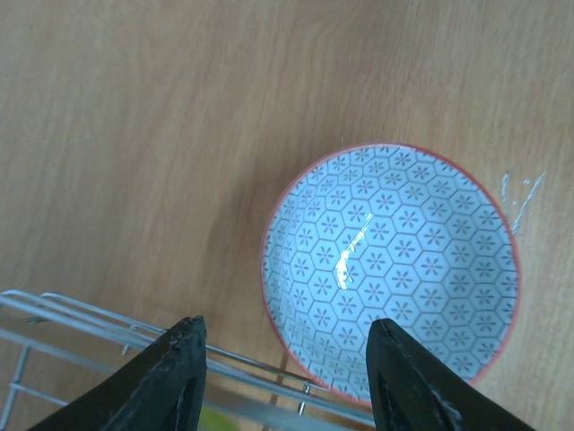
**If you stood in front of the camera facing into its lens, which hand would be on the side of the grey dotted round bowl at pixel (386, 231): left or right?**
left

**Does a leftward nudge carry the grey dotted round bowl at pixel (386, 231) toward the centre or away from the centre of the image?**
toward the centre

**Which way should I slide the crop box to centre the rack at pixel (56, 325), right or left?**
left

